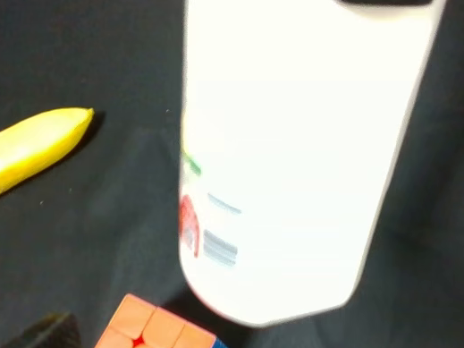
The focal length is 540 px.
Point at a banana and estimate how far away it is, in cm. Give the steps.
Pixel: (36, 142)
Edges: (25, 119), (51, 165)
Apparent size = sqrt((51 - 25)^2 + (165 - 119)^2) = 53 px
Actual size ≈ 3.6 cm
Distance = focal length * actual size / apparent size = 540 * 3.6 / 53 = 36.7 cm
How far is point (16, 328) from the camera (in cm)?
35.2
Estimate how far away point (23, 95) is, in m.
0.422
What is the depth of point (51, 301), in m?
0.358
